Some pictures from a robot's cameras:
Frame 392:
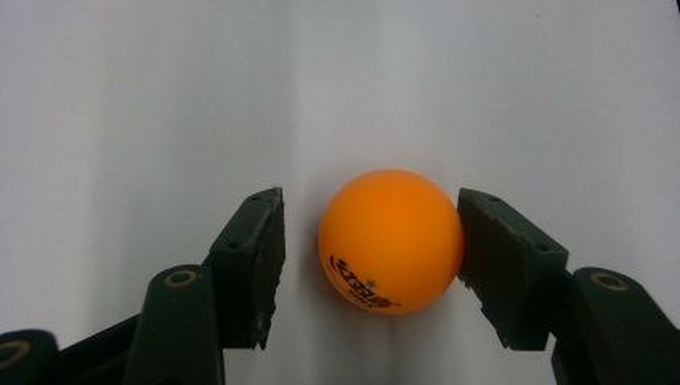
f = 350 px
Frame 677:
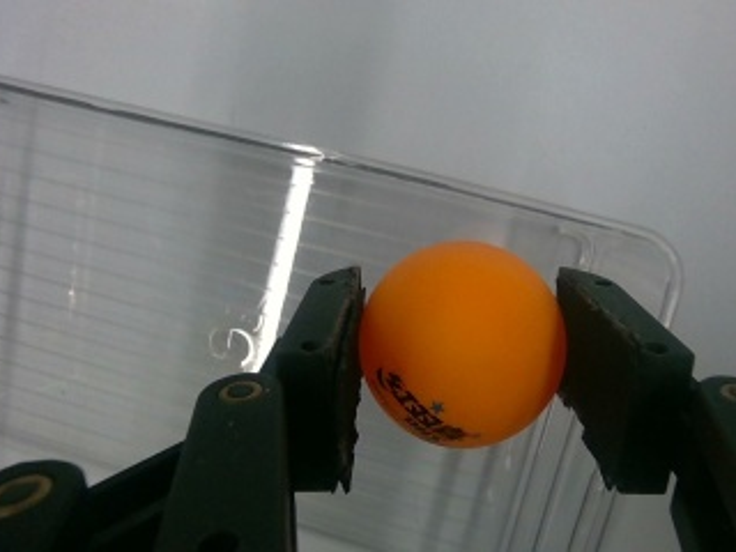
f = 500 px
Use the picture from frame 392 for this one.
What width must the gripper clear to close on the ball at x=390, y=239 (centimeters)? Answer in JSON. {"value_cm": 3.7}
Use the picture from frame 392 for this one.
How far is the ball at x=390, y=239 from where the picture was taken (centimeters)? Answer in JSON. {"value_cm": 8.4}
